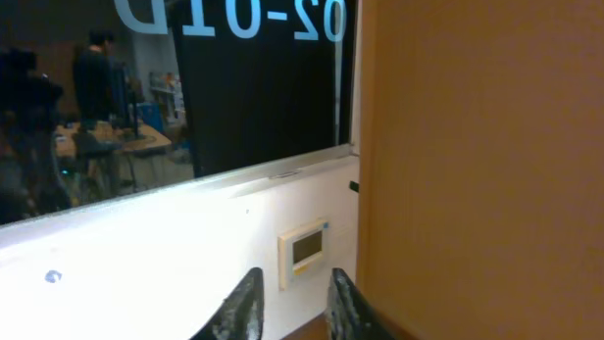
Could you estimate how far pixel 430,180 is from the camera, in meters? Approximately 0.613 meters
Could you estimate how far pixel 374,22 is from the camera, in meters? Approximately 0.640 meters
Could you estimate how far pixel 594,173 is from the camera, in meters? Approximately 0.424 meters
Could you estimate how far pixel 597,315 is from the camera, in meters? Approximately 0.454 meters
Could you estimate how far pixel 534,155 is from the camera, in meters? Approximately 0.471 meters
